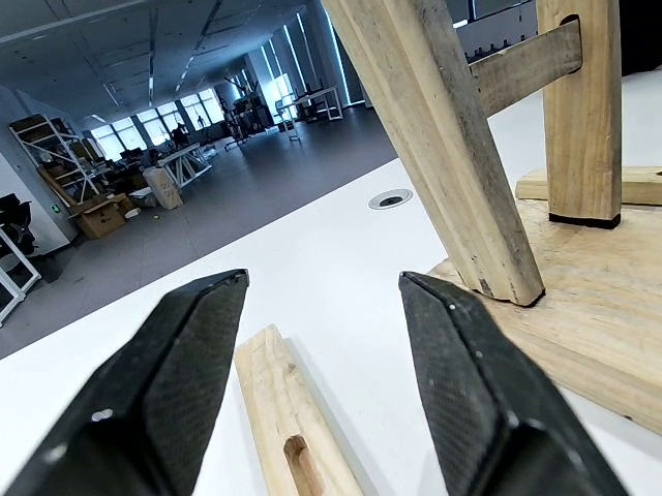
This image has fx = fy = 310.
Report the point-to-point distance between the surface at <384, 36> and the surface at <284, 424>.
6.7 inches

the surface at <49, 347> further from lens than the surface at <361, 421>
yes

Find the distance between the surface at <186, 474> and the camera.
2.5 inches

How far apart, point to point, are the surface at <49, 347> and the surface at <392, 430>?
15.6 inches

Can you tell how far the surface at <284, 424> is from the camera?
6.1 inches

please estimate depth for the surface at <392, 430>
6.2 inches

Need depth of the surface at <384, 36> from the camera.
4.3 inches

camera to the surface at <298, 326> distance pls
9.8 inches

